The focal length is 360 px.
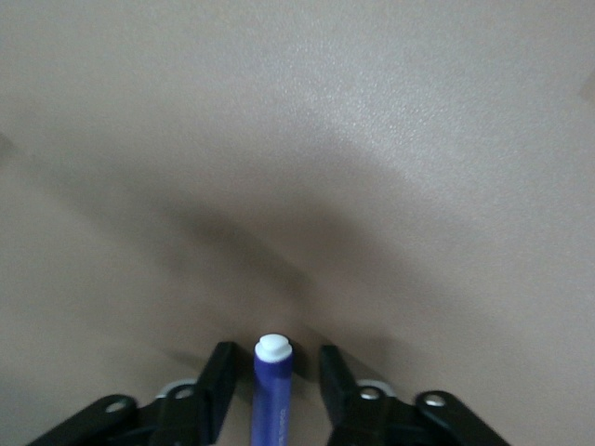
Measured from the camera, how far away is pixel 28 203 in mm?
145

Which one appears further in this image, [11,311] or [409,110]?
[11,311]

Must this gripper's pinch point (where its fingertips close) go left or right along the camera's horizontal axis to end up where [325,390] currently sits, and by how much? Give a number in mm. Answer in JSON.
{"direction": "right", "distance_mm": 20}

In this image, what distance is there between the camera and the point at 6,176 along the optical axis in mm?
143

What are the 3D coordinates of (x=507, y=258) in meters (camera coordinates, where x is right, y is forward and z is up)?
(0.081, 0.140, -0.012)

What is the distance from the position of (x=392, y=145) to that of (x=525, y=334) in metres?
0.095

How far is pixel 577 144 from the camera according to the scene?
13.0 centimetres

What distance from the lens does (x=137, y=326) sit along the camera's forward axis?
153mm

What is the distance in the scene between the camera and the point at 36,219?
0.146 metres

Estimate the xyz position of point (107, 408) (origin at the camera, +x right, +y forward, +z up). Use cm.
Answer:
(-5.7, 10.6, -5.4)

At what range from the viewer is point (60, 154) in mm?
140

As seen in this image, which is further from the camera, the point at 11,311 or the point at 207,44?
the point at 11,311

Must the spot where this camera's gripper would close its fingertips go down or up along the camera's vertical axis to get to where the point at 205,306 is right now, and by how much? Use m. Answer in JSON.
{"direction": "up", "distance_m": 0.029}

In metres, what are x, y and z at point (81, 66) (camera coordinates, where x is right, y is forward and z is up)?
(-0.082, 0.134, 0.060)

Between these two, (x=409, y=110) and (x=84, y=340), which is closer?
(x=409, y=110)

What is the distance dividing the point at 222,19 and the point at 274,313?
0.373ft

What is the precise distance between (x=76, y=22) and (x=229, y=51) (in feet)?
0.187

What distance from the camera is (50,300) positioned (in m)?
0.152

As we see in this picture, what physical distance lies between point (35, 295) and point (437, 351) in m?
0.171

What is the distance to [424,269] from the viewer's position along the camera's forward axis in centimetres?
14.2

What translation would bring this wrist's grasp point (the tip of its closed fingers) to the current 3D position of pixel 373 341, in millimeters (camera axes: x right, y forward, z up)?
(41, -15, 15)

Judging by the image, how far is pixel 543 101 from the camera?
128 mm

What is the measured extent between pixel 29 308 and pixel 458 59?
19.9cm

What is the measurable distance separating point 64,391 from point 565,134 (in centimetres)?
23.2

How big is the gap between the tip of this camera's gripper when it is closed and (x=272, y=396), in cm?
2.1
